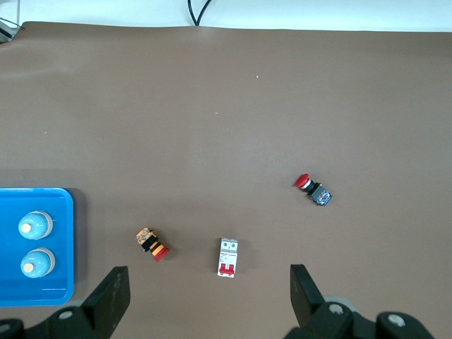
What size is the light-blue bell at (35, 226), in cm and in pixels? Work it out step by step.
True span ~ 6.1 cm
Opposite edges: (35, 211), (35, 239)
Span in the image = 239 - 211 = 28 px
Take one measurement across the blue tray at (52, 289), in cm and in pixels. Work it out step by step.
True span ~ 26.3 cm
Opposite edges: (37, 188), (37, 305)
Span in the image = 305 - 188 = 117 px
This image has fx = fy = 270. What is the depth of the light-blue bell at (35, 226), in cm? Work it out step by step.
Depth = focal length * true span / span in the image = 270 * 6.1 / 28 = 58.8 cm
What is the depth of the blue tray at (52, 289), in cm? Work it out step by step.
Depth = focal length * true span / span in the image = 270 * 26.3 / 117 = 60.7 cm
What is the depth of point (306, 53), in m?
0.64
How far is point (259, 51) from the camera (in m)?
0.64
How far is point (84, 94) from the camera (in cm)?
63.4
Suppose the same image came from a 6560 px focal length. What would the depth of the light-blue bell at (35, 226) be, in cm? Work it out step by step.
Depth = focal length * true span / span in the image = 6560 * 6.1 / 28 = 1429.1 cm
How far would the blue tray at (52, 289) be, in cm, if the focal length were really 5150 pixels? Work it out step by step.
Depth = focal length * true span / span in the image = 5150 * 26.3 / 117 = 1157.6 cm
